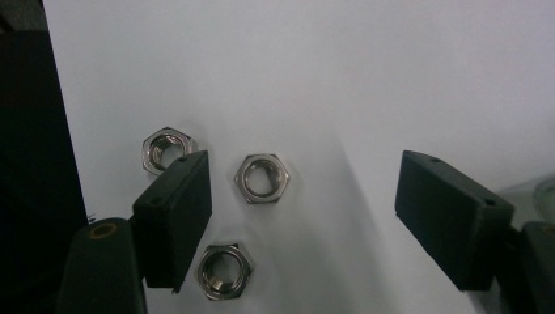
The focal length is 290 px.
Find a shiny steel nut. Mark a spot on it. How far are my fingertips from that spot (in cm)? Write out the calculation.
Where the fingertips would meet: at (299, 173), depth ≈ 11.2 cm
Shiny steel nut: at (168, 136), depth ≈ 11.9 cm
Forward = object depth − fingertip depth = 11.9 − 11.2 = 0.7 cm
Right of the fingertips ≈ -5.4 cm
Down from the fingertips ≈ -1.5 cm
Total distance = √(forward² + right² + down²) = √(0.7² + (-5.4)² + (-1.5)²) = 5.6 cm
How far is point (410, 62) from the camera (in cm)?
14.2
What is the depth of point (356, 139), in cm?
13.4
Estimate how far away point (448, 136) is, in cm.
13.5
